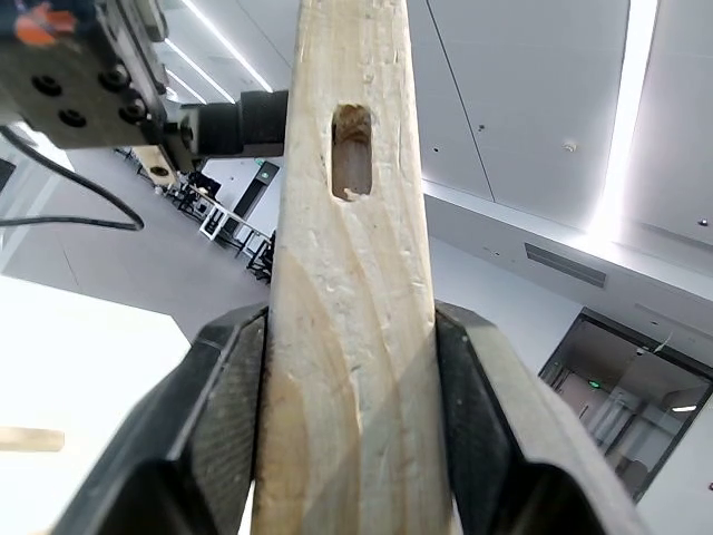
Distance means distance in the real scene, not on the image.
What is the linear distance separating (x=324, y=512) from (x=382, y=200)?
2.96 inches

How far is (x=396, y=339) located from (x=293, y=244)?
0.036 m

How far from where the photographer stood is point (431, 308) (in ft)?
0.280

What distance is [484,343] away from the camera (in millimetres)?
67

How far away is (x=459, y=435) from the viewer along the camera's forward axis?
6.8 centimetres

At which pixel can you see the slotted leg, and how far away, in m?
(350, 251), 0.088 m

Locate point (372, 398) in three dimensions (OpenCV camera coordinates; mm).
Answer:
(4, 25, 76)

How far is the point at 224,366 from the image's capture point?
0.204ft

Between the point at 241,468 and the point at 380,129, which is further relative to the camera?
the point at 380,129

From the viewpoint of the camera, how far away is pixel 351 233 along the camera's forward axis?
0.090 metres

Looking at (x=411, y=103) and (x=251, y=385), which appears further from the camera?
(x=411, y=103)

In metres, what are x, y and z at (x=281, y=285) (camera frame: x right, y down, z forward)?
(-0.018, 0.000, 0.084)

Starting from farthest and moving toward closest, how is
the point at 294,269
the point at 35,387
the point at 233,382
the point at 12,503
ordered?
the point at 35,387 > the point at 12,503 > the point at 294,269 > the point at 233,382

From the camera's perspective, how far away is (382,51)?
11.0cm

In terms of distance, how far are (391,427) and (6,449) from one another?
44.2cm

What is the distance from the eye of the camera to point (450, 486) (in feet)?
0.235

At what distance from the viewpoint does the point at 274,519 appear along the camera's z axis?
0.223 feet
